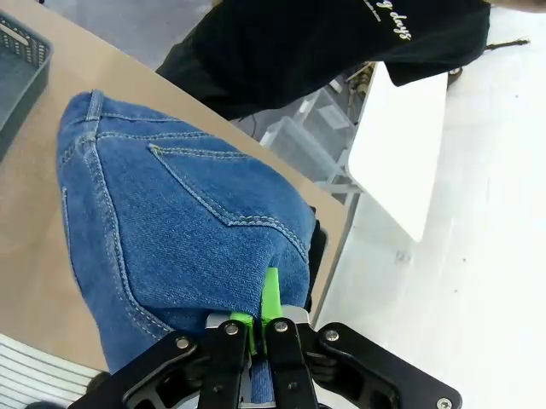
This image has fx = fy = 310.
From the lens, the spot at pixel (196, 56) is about 0.68 metres away.
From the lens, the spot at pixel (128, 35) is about 1.27 metres away.
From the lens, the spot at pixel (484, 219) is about 1.46 metres away.
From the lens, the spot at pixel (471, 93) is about 1.85 metres away.
